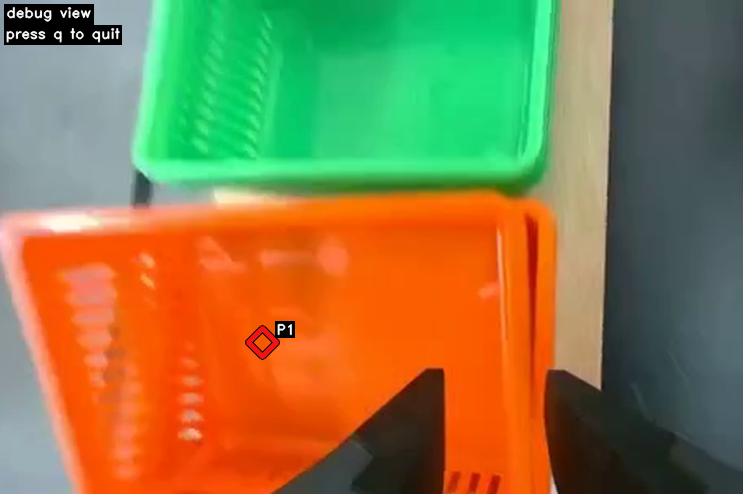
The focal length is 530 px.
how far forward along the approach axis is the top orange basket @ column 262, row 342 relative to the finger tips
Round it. ~0.17 meters.
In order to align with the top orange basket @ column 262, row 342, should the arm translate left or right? Left.
